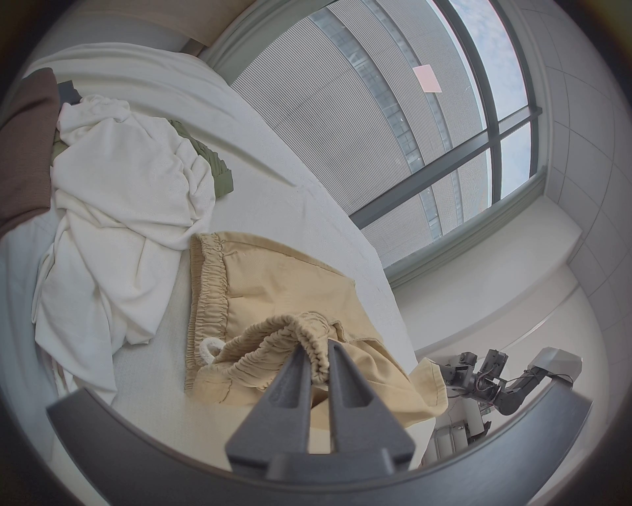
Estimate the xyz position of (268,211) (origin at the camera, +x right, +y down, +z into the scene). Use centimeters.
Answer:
(-9.9, -8.7, 33.9)

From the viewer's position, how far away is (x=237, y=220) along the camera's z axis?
252mm

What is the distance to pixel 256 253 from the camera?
227 millimetres

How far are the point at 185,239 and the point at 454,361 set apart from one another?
2565 millimetres

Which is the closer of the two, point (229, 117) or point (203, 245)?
point (203, 245)

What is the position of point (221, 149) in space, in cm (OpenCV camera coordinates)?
(-20.4, -22.5, 30.0)

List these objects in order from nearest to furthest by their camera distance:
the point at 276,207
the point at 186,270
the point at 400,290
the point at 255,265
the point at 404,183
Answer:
1. the point at 186,270
2. the point at 255,265
3. the point at 276,207
4. the point at 404,183
5. the point at 400,290

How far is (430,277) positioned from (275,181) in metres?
2.009

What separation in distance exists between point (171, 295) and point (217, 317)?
0.050 meters

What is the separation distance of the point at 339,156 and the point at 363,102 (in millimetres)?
400

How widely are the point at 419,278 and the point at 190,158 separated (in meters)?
2.205

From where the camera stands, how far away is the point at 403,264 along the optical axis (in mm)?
1660

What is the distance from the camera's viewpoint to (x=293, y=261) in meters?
0.311

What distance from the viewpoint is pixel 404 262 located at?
1.660m

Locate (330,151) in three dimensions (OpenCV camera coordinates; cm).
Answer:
(10.2, -70.3, 106.0)

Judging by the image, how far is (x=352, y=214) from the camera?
4.763 feet

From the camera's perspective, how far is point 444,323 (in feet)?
4.831

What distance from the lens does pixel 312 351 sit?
2.72 inches

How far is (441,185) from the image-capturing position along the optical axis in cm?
121.6

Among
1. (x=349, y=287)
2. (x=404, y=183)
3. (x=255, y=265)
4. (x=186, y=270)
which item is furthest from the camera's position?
(x=404, y=183)

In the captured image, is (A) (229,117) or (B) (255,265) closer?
(B) (255,265)

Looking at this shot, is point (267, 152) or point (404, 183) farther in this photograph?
point (404, 183)

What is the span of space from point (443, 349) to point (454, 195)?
1851 mm
